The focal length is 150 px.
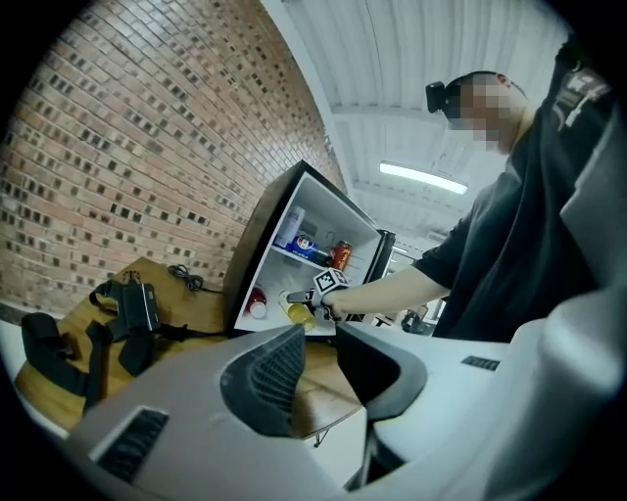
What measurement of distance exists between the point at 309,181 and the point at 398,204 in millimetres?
3687

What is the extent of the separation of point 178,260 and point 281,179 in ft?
3.311

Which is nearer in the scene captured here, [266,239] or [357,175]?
[266,239]

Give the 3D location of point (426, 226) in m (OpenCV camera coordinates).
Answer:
(3.067, -0.645, 3.570)

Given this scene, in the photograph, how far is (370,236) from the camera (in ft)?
2.005

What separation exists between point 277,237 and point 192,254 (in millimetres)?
928

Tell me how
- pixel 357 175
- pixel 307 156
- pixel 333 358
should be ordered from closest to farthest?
pixel 333 358, pixel 307 156, pixel 357 175

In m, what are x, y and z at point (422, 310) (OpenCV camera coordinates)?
(2.775, 1.614, 3.243)

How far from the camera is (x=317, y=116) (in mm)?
1411

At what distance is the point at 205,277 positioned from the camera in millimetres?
1054

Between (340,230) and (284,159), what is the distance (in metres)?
1.088

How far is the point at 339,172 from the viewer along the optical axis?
2423 millimetres

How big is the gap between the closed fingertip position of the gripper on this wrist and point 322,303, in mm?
327

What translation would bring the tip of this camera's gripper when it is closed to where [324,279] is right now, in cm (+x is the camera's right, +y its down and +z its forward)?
(1.6, 3.8, 33.2)

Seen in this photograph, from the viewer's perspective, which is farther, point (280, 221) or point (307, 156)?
point (307, 156)

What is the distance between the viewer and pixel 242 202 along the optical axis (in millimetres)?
1121

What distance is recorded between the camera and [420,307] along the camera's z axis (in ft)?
10.806

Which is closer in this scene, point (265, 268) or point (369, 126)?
point (265, 268)

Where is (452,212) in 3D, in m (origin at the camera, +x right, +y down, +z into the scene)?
(2.998, -0.817, 2.563)

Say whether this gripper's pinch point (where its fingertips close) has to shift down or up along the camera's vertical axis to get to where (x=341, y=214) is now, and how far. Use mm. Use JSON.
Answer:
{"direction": "up", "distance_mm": 185}

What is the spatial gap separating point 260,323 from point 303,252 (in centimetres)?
26.1

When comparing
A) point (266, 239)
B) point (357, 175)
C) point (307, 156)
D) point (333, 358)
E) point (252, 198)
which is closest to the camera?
point (266, 239)

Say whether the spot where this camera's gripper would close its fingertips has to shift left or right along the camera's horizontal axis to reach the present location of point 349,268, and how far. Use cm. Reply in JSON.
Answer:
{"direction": "right", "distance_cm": 13.5}

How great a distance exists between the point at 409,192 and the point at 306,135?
2.571m

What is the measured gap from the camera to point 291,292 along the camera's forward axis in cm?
62.7

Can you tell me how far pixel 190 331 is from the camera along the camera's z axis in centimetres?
25.9

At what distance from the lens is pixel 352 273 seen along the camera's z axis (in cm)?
62.7
